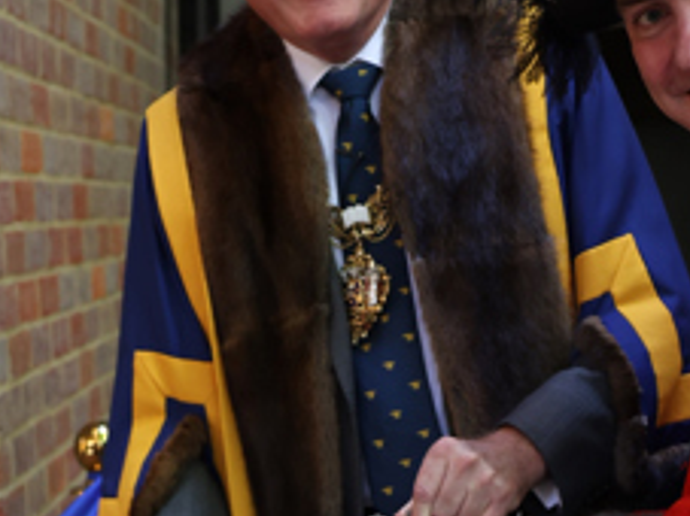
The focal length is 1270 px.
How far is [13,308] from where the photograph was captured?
8.19 ft

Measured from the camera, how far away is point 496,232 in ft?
5.69

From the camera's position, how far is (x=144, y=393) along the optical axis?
1.89 meters

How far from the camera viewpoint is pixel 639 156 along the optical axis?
6.02 feet

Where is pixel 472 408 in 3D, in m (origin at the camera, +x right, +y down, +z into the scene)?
(0.17, 0.20, 1.71)

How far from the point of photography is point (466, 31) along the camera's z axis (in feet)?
5.96

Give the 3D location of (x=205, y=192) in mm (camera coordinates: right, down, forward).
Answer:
(-200, -91, 1812)

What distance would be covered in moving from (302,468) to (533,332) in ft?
1.20

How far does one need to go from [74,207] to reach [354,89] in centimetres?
150

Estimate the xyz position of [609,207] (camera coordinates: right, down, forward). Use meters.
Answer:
(0.35, -0.06, 1.79)

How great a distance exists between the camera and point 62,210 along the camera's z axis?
300 centimetres

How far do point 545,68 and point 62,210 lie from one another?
1.70m

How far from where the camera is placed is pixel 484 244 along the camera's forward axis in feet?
5.67

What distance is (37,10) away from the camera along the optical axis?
9.24ft

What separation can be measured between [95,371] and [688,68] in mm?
2466

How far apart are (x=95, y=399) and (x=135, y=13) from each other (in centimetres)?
143

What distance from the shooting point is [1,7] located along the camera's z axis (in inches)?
97.3

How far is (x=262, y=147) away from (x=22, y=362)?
39.6 inches
